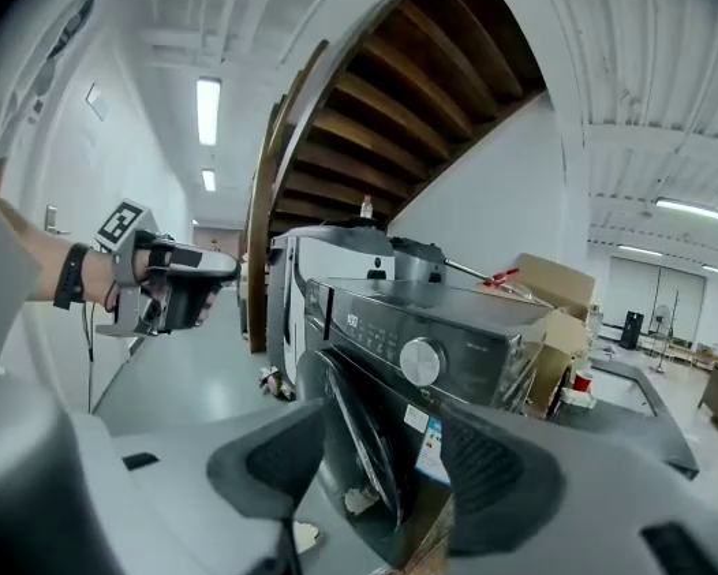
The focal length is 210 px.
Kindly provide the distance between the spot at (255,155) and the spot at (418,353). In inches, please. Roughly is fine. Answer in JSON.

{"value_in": 142}

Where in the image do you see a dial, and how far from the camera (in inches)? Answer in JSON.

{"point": [423, 359], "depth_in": 10}

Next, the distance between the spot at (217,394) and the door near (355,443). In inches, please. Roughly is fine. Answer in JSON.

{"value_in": 55}

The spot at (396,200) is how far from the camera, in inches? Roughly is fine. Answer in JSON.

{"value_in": 81}

